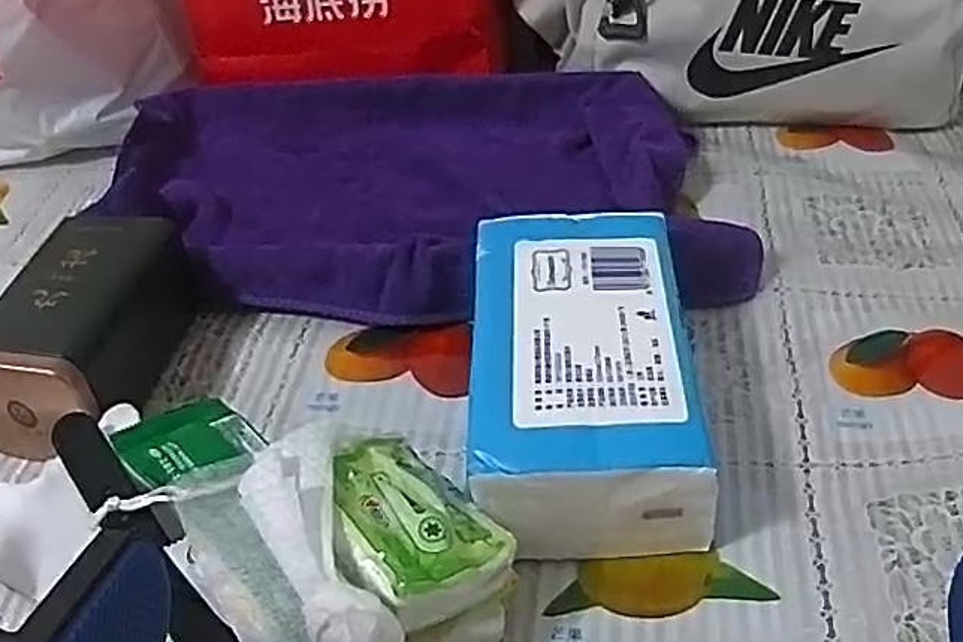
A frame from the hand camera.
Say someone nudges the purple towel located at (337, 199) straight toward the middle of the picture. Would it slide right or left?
right
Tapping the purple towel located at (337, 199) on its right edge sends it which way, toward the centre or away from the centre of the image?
away from the centre
